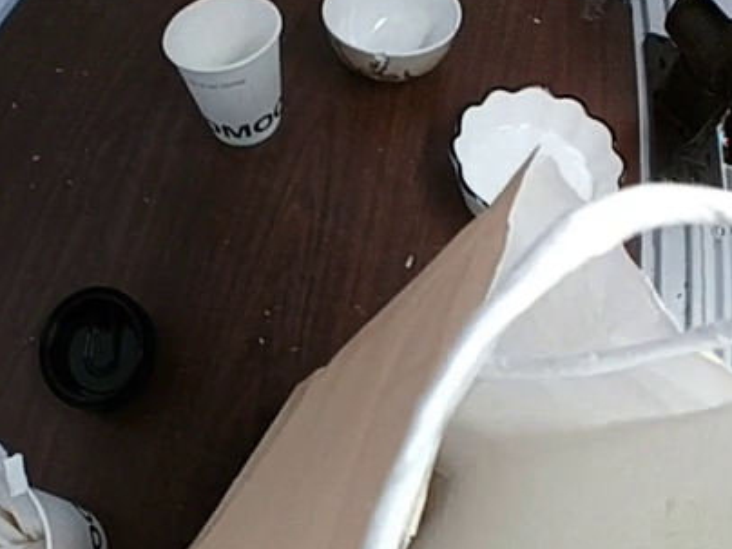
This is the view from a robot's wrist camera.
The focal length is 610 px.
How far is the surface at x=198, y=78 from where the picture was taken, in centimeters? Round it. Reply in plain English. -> The surface at x=198, y=78 appears at a camera distance of 41 cm.
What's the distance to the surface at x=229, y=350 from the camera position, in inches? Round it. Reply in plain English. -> The depth of the surface at x=229, y=350 is 17 in.
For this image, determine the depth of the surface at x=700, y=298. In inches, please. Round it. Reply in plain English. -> The distance between the lens and the surface at x=700, y=298 is 18 in.
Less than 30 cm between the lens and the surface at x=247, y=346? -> No.
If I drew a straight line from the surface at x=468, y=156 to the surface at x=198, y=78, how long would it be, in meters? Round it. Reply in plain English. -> A straight line from the surface at x=468, y=156 to the surface at x=198, y=78 would be 0.21 m long.
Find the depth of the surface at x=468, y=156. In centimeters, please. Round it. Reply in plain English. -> The camera sees the surface at x=468, y=156 at a depth of 46 cm.
